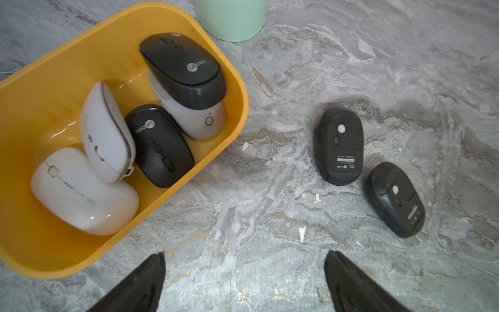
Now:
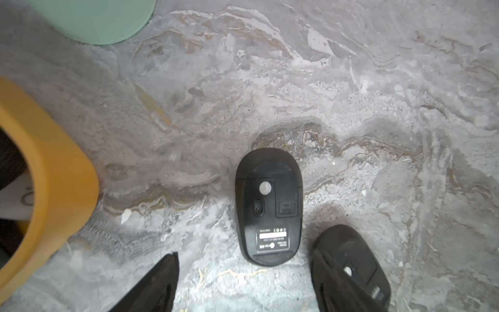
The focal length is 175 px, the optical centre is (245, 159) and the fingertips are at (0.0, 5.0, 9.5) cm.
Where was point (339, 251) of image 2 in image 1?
[389, 174]
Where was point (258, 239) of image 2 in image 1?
[336, 162]
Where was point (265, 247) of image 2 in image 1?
[340, 167]
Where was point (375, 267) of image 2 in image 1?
[413, 191]
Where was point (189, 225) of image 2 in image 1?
[283, 157]
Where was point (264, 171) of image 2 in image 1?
[341, 118]
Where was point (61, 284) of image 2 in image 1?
[206, 185]
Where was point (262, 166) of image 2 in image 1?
[340, 114]
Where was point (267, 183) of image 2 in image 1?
[342, 126]
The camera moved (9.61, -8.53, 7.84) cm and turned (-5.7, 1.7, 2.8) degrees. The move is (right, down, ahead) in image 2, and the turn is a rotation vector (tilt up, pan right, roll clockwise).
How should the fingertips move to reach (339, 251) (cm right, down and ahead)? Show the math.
In image 1: (389, 174)
Lens distortion: small
With the camera's turn undone = (389, 174) rotated by (5.7, -1.7, -2.8) degrees = (380, 150)
Disparity in y = 150 - 251 = -101 px
Pixels from centre = 150 - 159 = -9 px
Depth = (focal length · move down - pixels from centre · move ahead) / disparity = (175 · (-8.53) - (-9) · 7.84) / (-101) = (-1492.75 - (-70.56)) / (-101) = -1422.19 / (-101) = 14.1 cm
Right of the camera ≈ 7.6 cm
Down from the camera ≈ 7.0 cm
Offset = (right, down, depth) - fingertips = (7.6, 7.0, 14.1) - (0.0, 5.0, 9.5) = (7.6, 2.0, 4.6) cm
Between the fingers? no
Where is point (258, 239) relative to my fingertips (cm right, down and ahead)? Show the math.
In image 1: (336, 162)
Lens distortion: small
With the camera's turn undone = (336, 162) rotated by (5.7, -1.7, -2.8) degrees = (330, 140)
Disparity in y = 140 - 239 = -99 px
Pixels from centre = 140 - 159 = -19 px
Depth = (focal length · move down - pixels from centre · move ahead) / disparity = (175 · (-8.53) - (-19) · 7.84) / (-99) = (-1492.75 - (-148.96)) / (-99) = -1343.79 / (-99) = 13.6 cm
Right of the camera ≈ 1.0 cm
Down from the camera ≈ 5.8 cm
Offset = (right, down, depth) - fingertips = (1.0, 5.8, 13.6) - (0.0, 5.0, 9.5) = (1.0, 0.8, 4.1) cm
Between the fingers? no
